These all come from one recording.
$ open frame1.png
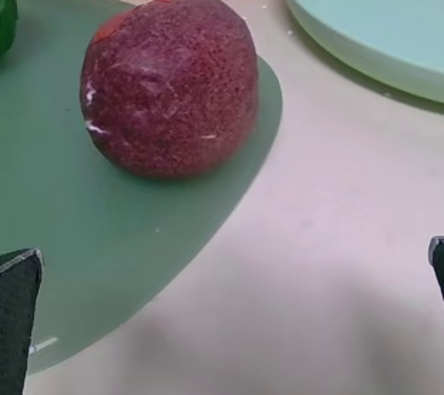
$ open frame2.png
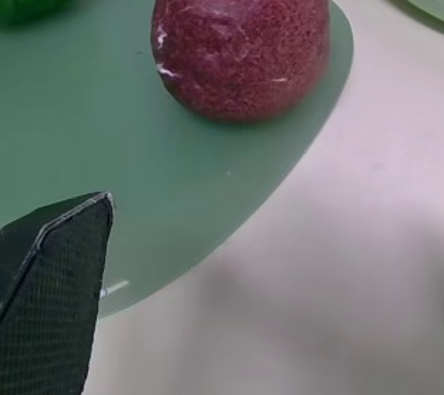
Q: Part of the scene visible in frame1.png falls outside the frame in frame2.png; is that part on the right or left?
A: right
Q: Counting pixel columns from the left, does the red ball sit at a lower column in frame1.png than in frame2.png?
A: yes
